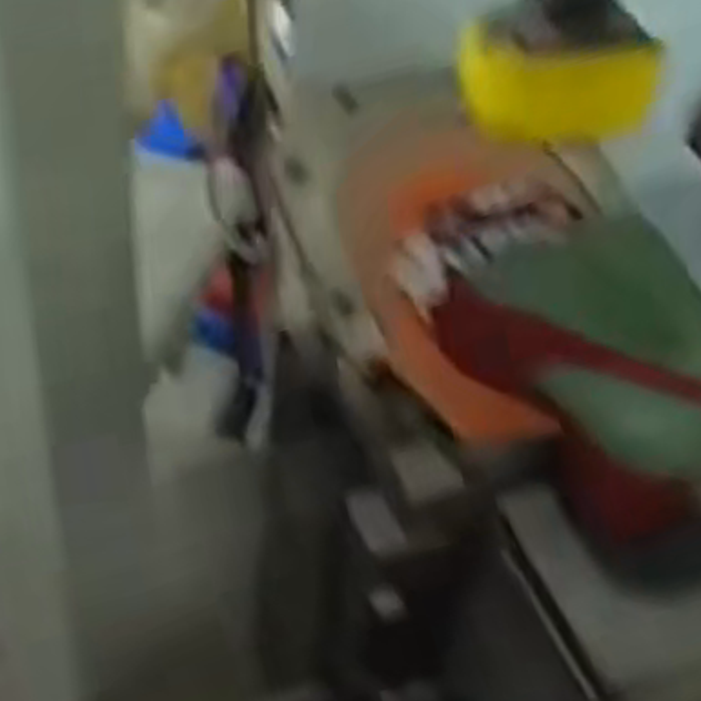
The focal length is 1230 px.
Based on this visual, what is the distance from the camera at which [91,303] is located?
2.392 feet

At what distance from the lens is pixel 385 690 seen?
26.25 inches

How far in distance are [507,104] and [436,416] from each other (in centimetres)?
15.3

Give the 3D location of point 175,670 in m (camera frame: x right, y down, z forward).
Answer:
(-0.121, 0.223, 0.835)

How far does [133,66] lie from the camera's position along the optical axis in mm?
1002

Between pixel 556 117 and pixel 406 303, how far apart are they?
0.13 meters

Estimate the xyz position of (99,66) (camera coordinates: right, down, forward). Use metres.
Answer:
(-0.130, -0.145, 0.643)

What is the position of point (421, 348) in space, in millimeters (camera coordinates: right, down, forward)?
(37, 0, 669)

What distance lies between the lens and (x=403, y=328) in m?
0.68

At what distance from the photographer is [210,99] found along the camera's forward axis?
1.19m

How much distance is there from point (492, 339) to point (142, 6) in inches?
19.56

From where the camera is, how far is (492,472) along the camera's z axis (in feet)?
1.95

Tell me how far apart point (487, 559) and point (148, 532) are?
12.20 inches

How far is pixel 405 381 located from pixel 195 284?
0.60 metres

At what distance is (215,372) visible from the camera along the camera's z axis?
155.1cm

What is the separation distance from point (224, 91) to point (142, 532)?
494 mm

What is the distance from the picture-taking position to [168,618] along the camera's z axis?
83.8cm

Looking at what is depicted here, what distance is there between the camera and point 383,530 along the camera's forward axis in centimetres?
61.6
